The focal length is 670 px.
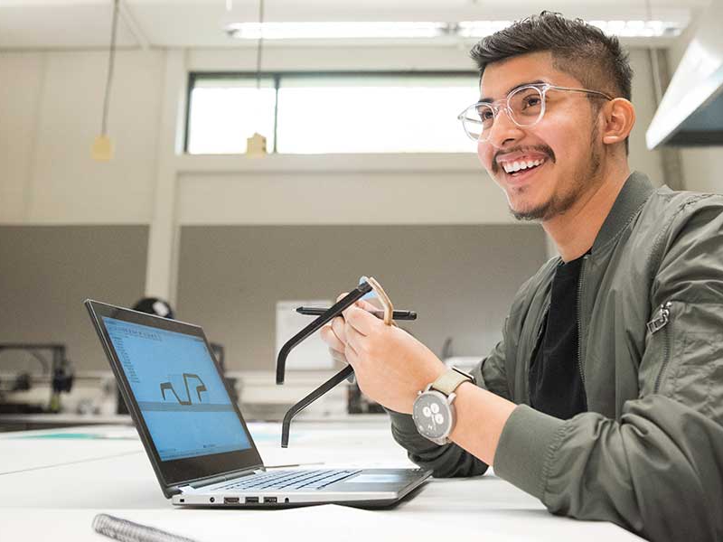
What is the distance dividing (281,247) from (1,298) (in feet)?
6.99

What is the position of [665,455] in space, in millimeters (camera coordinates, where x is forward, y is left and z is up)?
(688, -306, -186)

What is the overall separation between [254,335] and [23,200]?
2.13 metres

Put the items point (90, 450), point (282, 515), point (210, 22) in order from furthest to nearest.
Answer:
point (210, 22) > point (90, 450) > point (282, 515)

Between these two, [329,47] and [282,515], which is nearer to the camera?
[282,515]

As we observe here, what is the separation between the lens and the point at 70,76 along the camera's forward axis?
5.33 meters

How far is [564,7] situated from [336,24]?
5.84ft

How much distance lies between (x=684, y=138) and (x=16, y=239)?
15.4 ft

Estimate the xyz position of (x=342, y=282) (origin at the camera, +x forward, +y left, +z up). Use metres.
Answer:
(4.87, 0.14, -0.08)

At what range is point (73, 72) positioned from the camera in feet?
17.5

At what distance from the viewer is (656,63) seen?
533 cm

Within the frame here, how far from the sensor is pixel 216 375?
1209mm

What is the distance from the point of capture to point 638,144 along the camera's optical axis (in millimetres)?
5214

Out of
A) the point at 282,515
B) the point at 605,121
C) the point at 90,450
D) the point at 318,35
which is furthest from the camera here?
the point at 318,35

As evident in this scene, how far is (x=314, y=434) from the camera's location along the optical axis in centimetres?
231

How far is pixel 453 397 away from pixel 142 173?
479 centimetres

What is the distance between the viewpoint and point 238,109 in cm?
538

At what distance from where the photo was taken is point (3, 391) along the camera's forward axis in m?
4.28

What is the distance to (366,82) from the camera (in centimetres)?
540

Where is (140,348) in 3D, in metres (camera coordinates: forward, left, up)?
(0.93, 0.31, -0.11)

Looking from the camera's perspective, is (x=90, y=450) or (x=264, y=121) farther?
(x=264, y=121)

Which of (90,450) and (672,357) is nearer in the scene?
(672,357)

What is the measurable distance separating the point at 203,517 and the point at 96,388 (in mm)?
4561
